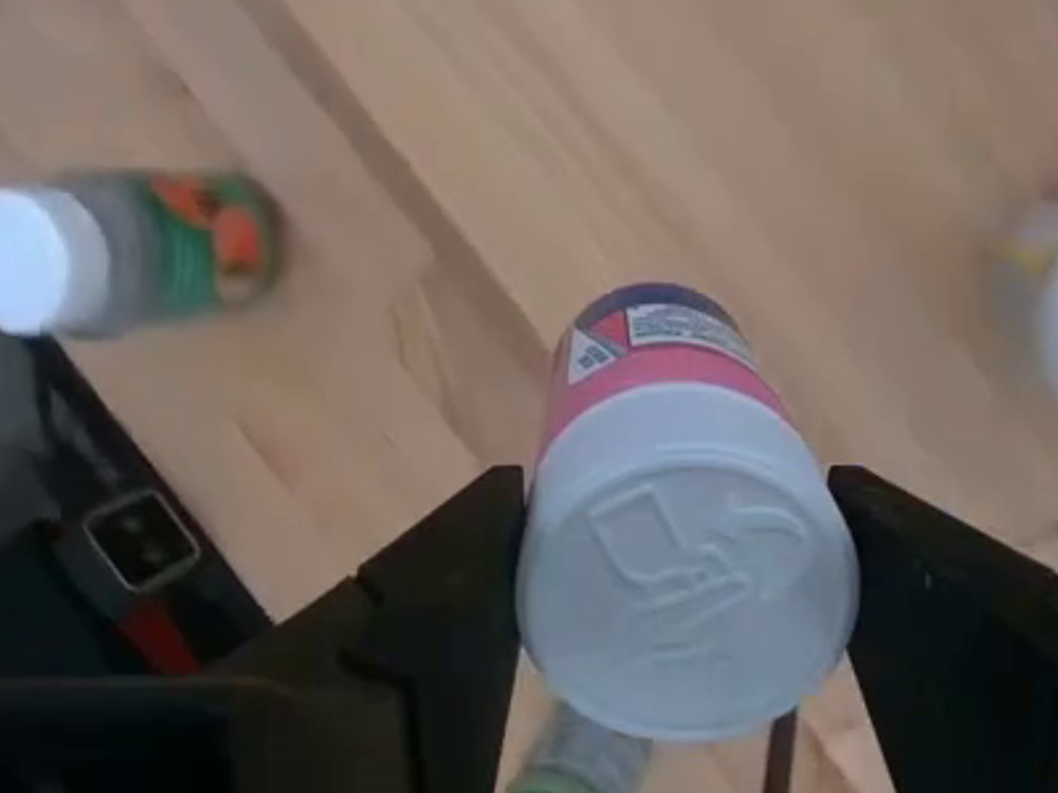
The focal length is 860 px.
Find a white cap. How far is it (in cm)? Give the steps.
Pixel: (25, 241)
Opposite edges: (30, 188), (30, 334)
Apparent span = 334 - 188 = 146 px
Physical span ≈ 5.0 cm
Depth = focal length × physical span / apparent span = 860 × 5.0 / 146 = 29.5 cm
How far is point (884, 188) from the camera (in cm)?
28.0
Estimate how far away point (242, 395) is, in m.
0.41
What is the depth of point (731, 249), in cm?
29.7
